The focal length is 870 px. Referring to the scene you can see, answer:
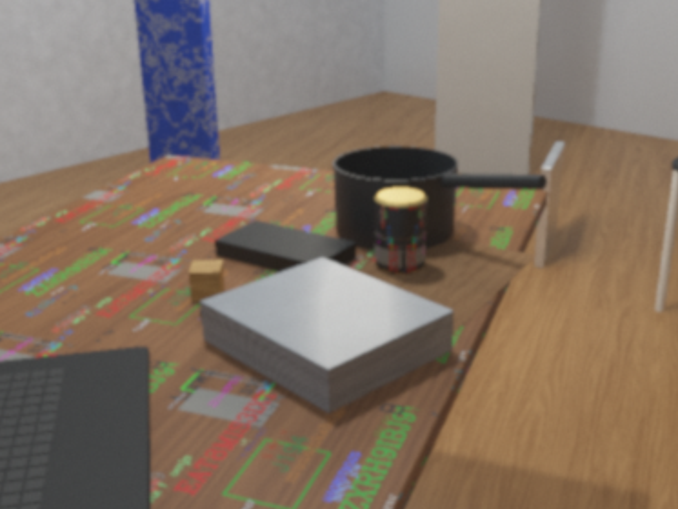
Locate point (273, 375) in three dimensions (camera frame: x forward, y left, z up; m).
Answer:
(0.977, 0.074, -0.137)

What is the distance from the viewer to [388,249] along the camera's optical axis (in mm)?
1240

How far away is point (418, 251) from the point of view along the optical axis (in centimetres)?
124.6

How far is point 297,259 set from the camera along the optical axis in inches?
49.04

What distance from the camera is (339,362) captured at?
90.9cm

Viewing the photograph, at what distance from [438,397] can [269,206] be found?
691 millimetres

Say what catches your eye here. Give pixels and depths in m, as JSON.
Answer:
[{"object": "box", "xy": [328, 331], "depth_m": 0.975}, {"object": "pot", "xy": [408, 166], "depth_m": 1.480}]

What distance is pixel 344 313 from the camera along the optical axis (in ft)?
3.338

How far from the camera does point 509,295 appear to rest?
270.1cm

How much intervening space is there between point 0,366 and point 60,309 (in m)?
0.175

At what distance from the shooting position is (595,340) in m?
2.416

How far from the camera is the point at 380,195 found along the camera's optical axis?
1.243m

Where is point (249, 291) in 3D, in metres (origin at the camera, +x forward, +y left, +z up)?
(1.078, 0.111, -0.047)
